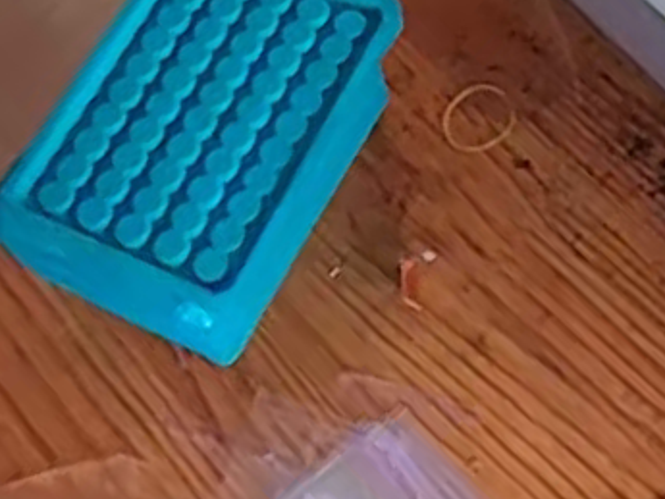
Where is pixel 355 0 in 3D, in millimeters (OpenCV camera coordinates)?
(9, -92, 437)

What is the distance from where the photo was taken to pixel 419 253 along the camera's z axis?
0.470m

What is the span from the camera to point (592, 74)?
487 millimetres

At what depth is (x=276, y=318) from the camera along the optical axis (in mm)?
468

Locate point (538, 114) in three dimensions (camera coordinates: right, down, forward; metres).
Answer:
(0.086, -0.056, 0.486)

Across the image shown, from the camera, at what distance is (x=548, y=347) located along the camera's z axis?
0.450 meters

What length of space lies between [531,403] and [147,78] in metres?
0.186

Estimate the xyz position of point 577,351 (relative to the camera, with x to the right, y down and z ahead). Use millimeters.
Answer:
(93, 39, 448)

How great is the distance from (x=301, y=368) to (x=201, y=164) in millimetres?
91

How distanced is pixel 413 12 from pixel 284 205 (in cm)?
13.8

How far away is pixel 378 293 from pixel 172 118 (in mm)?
106

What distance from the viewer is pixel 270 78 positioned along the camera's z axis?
432 mm

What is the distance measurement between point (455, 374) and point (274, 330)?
0.073 m

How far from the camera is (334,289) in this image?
471mm

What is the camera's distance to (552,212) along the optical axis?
0.471 m

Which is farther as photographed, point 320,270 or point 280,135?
point 320,270

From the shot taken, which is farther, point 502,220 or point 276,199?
point 502,220

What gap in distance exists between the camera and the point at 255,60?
435 millimetres

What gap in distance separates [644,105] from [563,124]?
3.5cm

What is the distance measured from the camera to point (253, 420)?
45.3 centimetres
